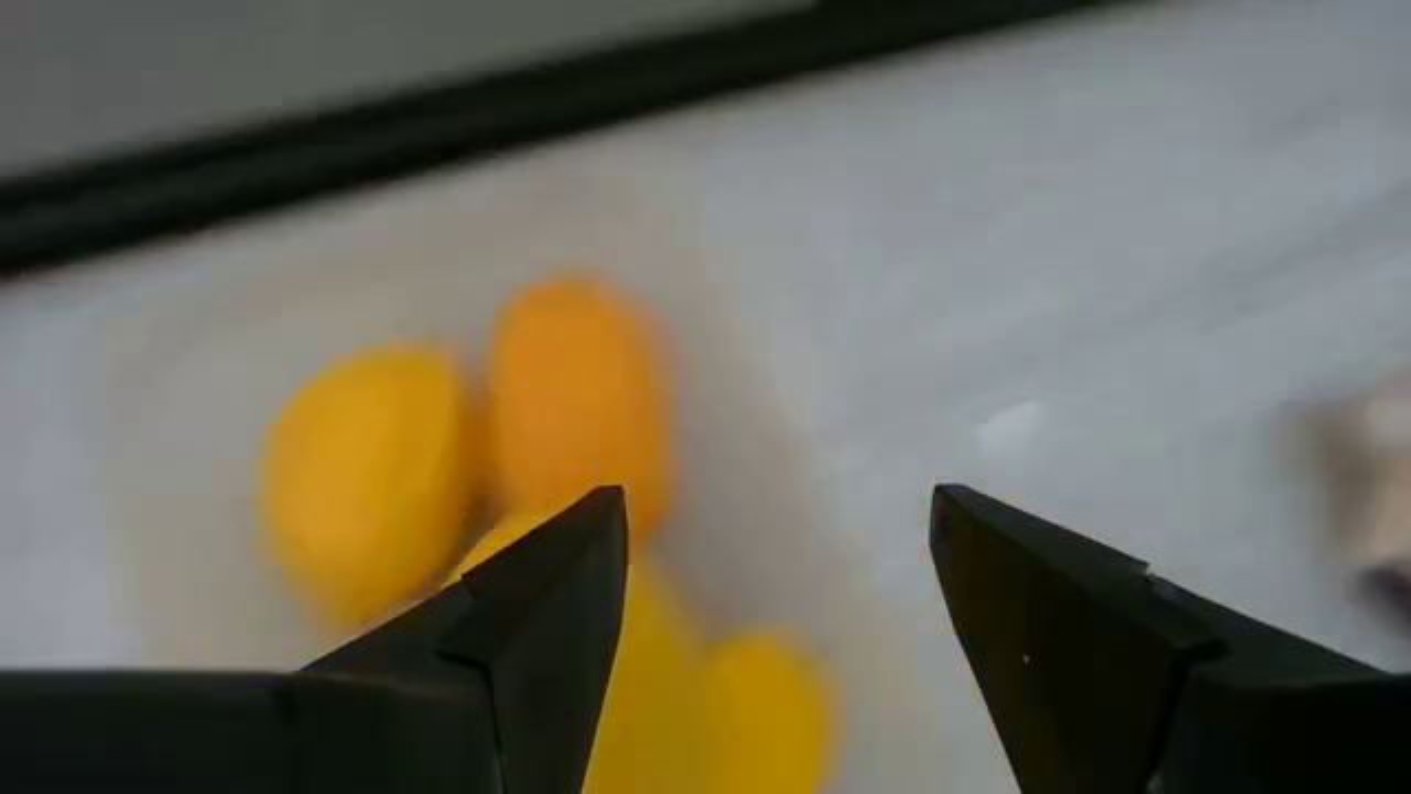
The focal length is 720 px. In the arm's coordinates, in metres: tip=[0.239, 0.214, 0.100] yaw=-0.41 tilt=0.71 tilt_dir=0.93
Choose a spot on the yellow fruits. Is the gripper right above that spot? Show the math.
Yellow fruits: at (371, 475)
Where the gripper would land: (679, 587)
Gap right in the picture ≈ -0.076 m
Gap up in the picture ≈ 0.018 m
Picture right, in the arm's axes = (cos(yaw), sin(yaw)) = (cos(-0.41), sin(-0.41)) = (0.917, -0.399)
Picture up, in the arm's axes = (-sin(yaw), cos(yaw)) = (0.399, 0.917)
Move = gap right · picture right + gap up · picture up = -0.076 · (0.917, -0.399) + 0.018 · (0.399, 0.917) = (-0.063, 0.047) m
Goal = tip + move = (0.239, 0.214) + (-0.063, 0.047) = (0.176, 0.261) m
Distance to move = √((-0.063)² + 0.047²) = 0.079 m
Lined up (within 0.02 m)? 0.079 ≥ 0.02, so no
